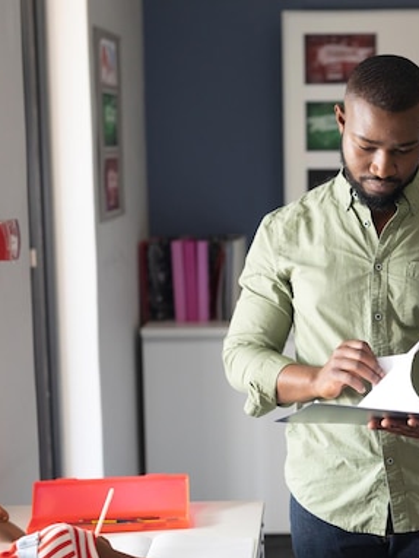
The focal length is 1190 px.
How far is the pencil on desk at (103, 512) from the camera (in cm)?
228.5
